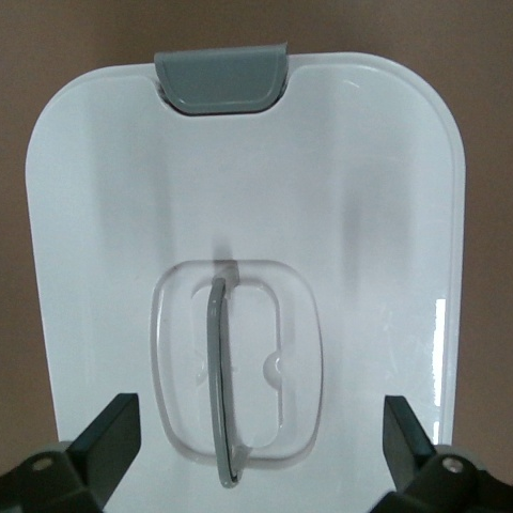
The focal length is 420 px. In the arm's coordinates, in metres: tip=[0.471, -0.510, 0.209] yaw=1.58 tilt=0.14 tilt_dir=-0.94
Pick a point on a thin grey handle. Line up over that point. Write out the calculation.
Thin grey handle: pixel (231, 454)
Spot straight below the gripper: (282, 352)
Gap right in the image ≈ -0.032 m
Gap up in the image ≈ -0.062 m
Image right, in the arm's axes = (cos(yaw), sin(yaw)) = (cos(1.58), sin(1.58)) = (-0.009, 1.000)
Image up, in the arm's axes = (-sin(yaw), cos(yaw)) = (-1.000, -0.009)
Move = gap right × image right + gap up × image up = -0.032 × (-0.009, 1.000) + (-0.062) × (-1.000, -0.009) = (0.062, -0.031) m
Target = tip + move = (0.471, -0.510) + (0.062, -0.031) = (0.533, -0.541) m
Distance to move = √(0.062² + (-0.031)²) = 0.069 m
Lined up before moving (within 0.02 m)? 0.069 ≥ 0.02, so no
